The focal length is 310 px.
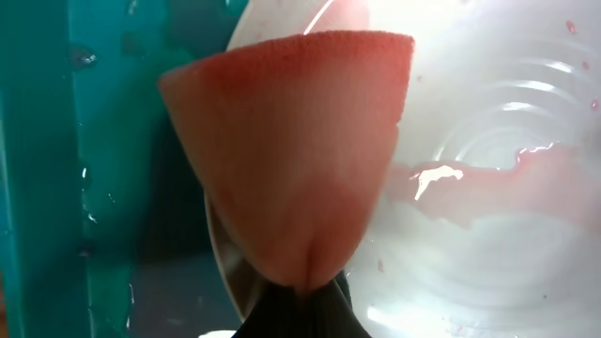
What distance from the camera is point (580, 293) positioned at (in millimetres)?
112

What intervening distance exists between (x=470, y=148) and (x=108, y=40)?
4.73 inches

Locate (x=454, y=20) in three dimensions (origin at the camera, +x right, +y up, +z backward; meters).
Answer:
(0.047, 0.046, -0.093)

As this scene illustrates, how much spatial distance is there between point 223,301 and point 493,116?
0.373 ft

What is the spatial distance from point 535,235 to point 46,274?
0.16 meters

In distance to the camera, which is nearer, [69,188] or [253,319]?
[253,319]

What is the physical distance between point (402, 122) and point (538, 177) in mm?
53

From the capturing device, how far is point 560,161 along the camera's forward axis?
0.10 metres

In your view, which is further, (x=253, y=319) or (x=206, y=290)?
(x=206, y=290)

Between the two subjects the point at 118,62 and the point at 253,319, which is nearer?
the point at 253,319

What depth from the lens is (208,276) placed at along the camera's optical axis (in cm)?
11.0

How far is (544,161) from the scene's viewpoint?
0.10 metres

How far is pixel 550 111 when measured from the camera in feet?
0.33

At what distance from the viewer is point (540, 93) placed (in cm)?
9.9

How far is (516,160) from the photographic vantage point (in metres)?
0.10

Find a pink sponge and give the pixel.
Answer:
(300, 149)

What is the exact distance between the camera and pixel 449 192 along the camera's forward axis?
0.333ft

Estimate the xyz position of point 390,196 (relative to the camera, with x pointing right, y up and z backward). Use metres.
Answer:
(0.029, -0.009, -0.099)
